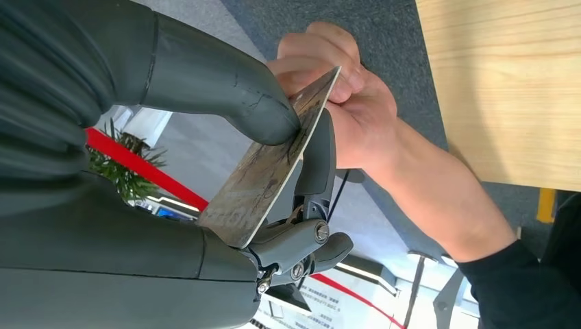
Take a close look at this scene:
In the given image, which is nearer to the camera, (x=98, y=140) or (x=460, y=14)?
(x=460, y=14)

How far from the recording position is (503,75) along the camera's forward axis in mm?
256

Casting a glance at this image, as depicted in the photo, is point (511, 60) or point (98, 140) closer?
point (511, 60)

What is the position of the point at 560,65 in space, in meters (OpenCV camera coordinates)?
(0.213, -0.081, 0.230)

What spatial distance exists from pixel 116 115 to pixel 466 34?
12.217 ft

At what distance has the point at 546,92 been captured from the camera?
0.254m

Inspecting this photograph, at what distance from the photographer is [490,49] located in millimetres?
241

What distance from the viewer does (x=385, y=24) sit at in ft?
3.596

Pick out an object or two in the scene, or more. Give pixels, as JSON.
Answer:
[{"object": "ID card", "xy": [274, 172]}]

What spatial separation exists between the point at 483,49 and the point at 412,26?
3.130 feet

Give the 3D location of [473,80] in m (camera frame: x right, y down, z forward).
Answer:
(0.172, -0.082, 0.273)

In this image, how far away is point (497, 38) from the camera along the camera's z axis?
0.231 meters

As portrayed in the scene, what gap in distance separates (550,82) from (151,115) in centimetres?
278.8

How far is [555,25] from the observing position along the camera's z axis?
0.683 feet

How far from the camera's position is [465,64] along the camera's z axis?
10.33 inches

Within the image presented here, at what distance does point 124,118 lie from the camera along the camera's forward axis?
333.4 centimetres

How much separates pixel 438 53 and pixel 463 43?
0.022 metres
